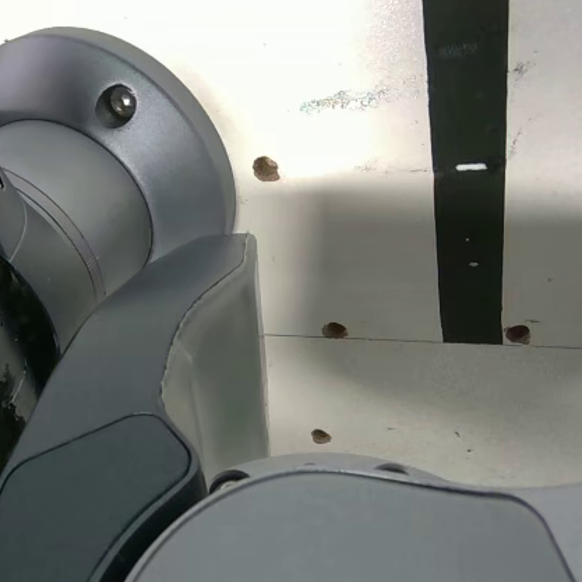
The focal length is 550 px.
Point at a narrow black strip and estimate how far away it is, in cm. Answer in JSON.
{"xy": [466, 150], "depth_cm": 15.6}
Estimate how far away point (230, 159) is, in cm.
18.1
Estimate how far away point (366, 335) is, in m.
0.209
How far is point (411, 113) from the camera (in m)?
0.154
